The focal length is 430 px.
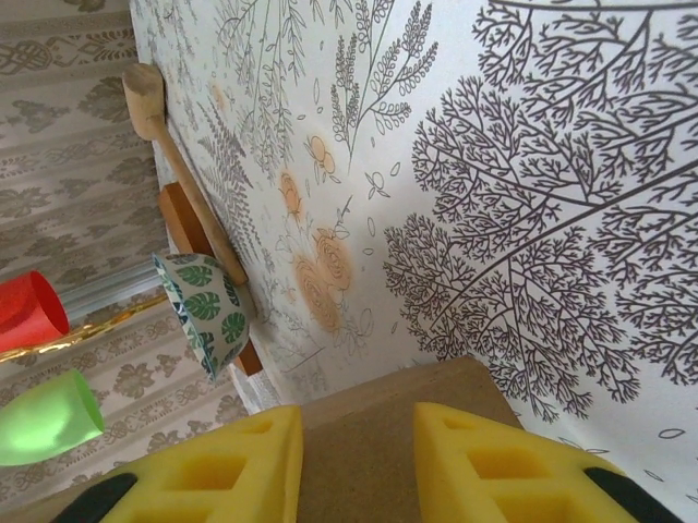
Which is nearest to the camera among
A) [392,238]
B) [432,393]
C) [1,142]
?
[432,393]

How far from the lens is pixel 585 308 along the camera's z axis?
90mm

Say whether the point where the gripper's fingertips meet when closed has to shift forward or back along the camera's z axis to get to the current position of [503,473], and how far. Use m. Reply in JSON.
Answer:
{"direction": "back", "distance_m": 0.021}

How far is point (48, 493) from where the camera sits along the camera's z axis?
706 millimetres

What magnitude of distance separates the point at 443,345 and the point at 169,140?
29.7 centimetres

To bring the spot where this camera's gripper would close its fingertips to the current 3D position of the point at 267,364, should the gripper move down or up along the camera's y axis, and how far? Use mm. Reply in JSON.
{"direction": "down", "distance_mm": 67}

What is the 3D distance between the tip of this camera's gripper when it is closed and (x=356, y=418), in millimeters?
17

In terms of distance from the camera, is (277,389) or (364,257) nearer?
(364,257)

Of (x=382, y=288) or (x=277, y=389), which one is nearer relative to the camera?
(x=382, y=288)

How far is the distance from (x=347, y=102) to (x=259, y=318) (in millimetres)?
271

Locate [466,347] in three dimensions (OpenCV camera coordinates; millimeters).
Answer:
(35, 27, 132)

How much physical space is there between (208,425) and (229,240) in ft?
1.974

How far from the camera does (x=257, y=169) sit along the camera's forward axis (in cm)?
22.6

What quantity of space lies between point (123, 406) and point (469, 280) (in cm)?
84.6

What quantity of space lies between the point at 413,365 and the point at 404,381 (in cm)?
3.6

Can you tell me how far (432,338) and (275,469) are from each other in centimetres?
9.0

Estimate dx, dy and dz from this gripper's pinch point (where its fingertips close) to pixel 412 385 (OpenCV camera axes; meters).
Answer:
(0.016, 0.000, 0.030)

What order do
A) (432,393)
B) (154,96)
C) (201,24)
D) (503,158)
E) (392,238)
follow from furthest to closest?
1. (154,96)
2. (201,24)
3. (392,238)
4. (432,393)
5. (503,158)

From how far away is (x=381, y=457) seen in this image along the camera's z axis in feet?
0.350

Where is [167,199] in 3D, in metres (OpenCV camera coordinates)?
(-0.184, -0.061, 0.423)

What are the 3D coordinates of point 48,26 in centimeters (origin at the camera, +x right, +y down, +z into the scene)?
(-23.3, -18.0, 32.4)

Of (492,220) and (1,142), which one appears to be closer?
(492,220)

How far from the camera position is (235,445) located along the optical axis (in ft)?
0.236

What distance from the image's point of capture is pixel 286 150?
186mm

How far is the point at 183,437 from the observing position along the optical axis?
0.795 meters

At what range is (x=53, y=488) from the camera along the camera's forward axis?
710 mm

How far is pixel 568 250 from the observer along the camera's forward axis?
0.088 metres
